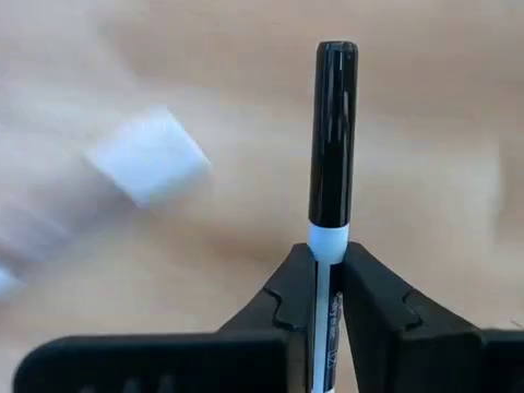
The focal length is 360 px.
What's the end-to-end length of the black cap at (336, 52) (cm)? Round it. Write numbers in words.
Four centimetres
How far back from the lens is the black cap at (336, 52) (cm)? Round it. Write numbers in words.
Eight centimetres
